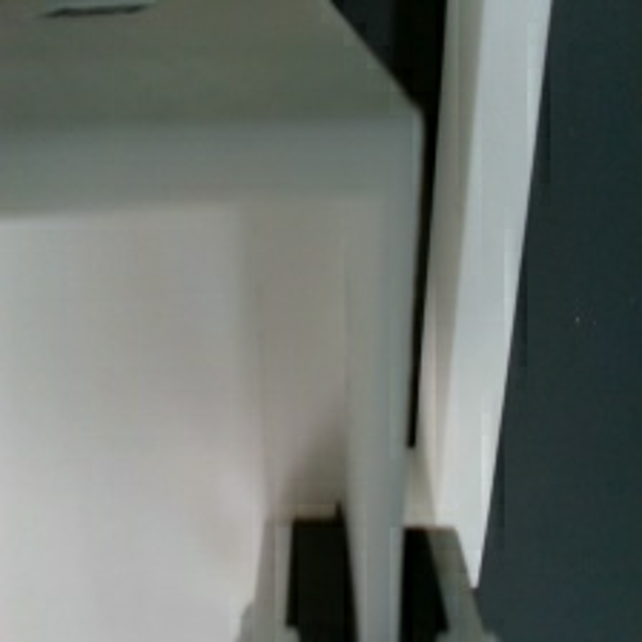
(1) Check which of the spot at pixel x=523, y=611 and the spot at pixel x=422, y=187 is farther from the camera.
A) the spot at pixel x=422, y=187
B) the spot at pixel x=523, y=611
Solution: B)
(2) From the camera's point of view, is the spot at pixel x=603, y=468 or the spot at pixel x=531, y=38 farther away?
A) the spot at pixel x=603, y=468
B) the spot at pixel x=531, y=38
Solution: A)
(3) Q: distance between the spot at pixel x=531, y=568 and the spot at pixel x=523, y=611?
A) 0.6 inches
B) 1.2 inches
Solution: A)
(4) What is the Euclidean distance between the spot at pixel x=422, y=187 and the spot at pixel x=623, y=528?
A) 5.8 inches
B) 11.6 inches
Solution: A)
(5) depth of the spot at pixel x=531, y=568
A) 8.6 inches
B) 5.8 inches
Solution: A)
